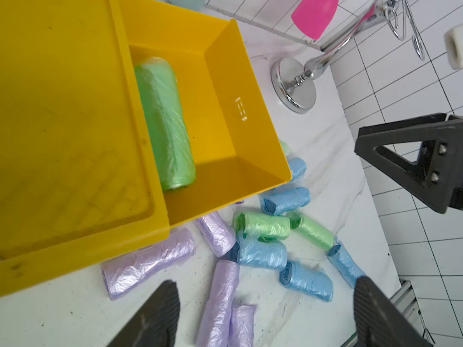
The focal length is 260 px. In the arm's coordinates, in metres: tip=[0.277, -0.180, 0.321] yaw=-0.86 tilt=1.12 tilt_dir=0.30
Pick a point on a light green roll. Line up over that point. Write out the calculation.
Light green roll: pixel (271, 228)
Where the gripper would land: (90, 292)
Error right in the picture: about 0.257 m
Error up in the picture: about 0.095 m
Picture right, in the arm's axes = (cos(yaw), sin(yaw)) = (cos(-0.86), sin(-0.86)) = (0.652, -0.758)
Picture up, in the arm's axes = (-sin(yaw), cos(yaw)) = (0.758, 0.652)
Move = error right * picture right + error up * picture up = 0.257 * (0.652, -0.758) + 0.095 * (0.758, 0.652) = (0.240, -0.133) m
Goal = tip + move = (0.277, -0.180) + (0.240, -0.133) = (0.517, -0.313) m
Length of the move = sqrt(0.240^2 + (-0.133)^2) = 0.274 m
Lined up before moving (within 0.02 m)? 0.274 >= 0.02, so no
